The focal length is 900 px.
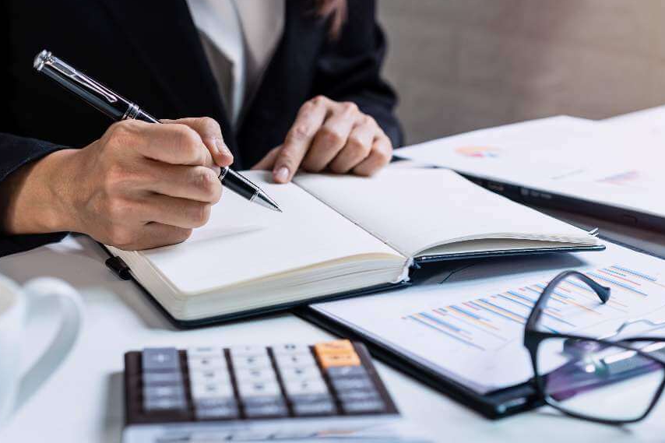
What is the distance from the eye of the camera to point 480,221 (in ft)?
2.47

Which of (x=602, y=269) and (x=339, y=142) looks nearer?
(x=602, y=269)

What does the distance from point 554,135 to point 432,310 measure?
0.55m

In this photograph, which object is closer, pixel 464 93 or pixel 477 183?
pixel 477 183

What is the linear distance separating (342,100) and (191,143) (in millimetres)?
732

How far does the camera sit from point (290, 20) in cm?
129

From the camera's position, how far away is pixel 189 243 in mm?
715

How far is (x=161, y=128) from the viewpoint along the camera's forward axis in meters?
0.68

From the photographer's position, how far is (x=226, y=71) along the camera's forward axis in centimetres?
129

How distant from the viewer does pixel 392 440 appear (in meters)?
0.45

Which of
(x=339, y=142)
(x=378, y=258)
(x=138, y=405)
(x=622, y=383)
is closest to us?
(x=138, y=405)

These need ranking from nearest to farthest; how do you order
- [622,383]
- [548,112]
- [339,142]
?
1. [622,383]
2. [339,142]
3. [548,112]

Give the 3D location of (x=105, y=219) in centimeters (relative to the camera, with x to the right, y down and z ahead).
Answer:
(-18, 0, 71)

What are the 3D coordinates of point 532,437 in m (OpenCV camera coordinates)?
(0.11, 0.12, 0.51)

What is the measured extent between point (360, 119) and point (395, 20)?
1192 mm

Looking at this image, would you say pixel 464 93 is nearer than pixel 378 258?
No

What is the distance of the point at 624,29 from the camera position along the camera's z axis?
1678 millimetres

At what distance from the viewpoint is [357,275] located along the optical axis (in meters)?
0.68

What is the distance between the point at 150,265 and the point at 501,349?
265 millimetres

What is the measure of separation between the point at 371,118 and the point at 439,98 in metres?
1.09

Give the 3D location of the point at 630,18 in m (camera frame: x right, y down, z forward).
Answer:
(0.55, -0.37, 1.66)

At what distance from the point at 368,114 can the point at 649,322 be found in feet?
2.43

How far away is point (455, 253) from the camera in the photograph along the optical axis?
2.32 ft
